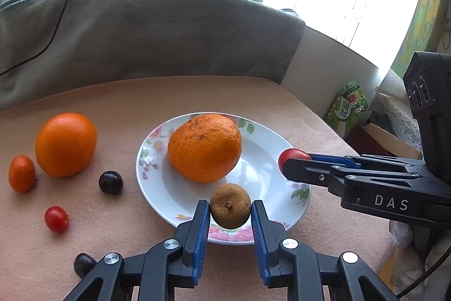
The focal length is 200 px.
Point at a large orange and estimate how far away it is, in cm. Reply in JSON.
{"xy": [204, 149], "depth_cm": 16.5}
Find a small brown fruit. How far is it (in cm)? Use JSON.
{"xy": [230, 202], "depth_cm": 11.3}
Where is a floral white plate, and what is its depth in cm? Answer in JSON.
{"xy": [173, 196], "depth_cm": 17.2}
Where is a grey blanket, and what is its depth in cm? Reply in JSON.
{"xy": [118, 30], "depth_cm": 22.1}
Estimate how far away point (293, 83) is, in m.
0.533
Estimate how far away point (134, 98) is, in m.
0.284
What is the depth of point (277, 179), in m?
0.220
